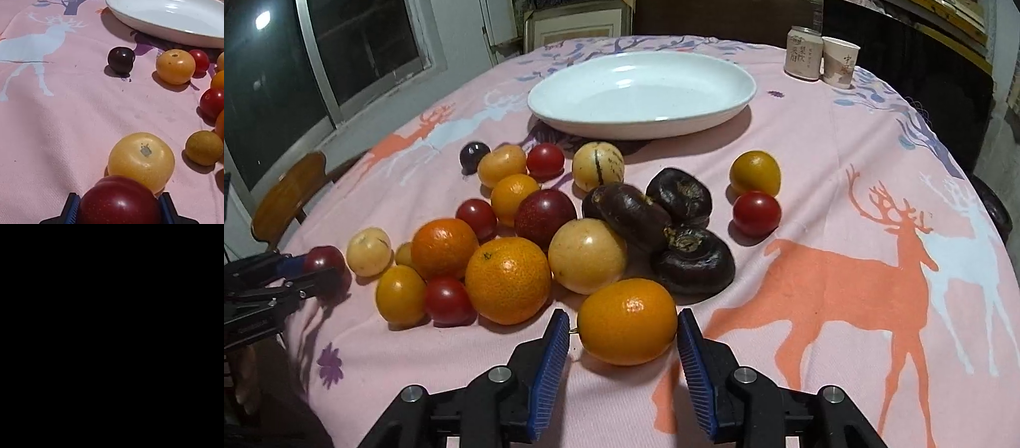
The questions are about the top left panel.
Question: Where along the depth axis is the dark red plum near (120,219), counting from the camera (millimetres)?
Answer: About 98 mm.

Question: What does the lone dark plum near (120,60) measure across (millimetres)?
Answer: About 29 mm.

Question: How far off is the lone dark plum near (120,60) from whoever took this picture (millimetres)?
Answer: About 239 mm.

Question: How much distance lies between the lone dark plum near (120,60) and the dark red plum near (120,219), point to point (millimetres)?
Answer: About 183 mm.

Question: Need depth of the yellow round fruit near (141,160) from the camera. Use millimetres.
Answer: About 139 mm.

